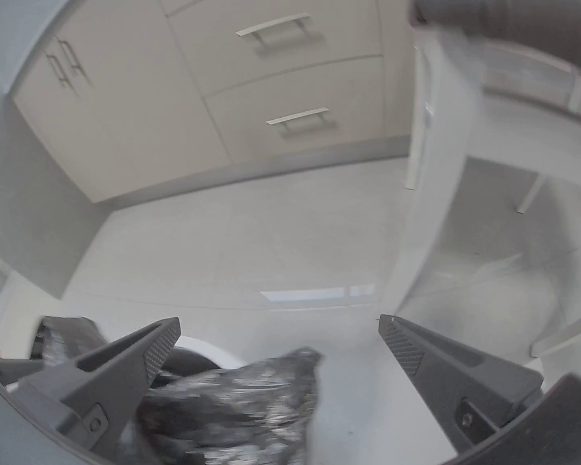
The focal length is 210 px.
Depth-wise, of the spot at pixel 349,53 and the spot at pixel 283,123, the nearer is the spot at pixel 349,53.
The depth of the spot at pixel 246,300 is 0.452 m.
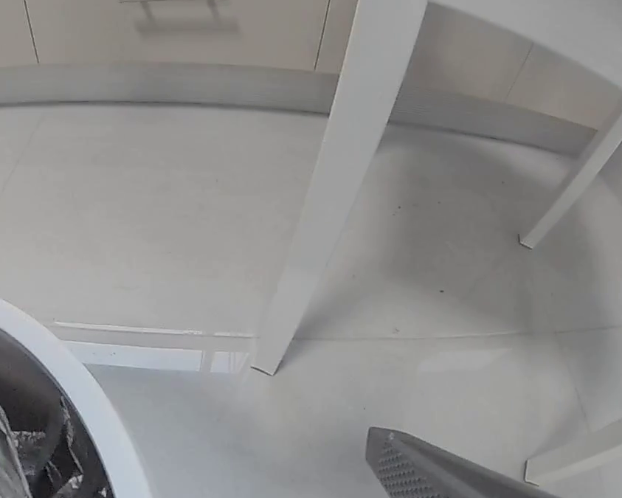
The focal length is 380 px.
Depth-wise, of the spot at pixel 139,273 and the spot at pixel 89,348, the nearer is the spot at pixel 89,348.
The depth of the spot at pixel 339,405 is 0.386 m.
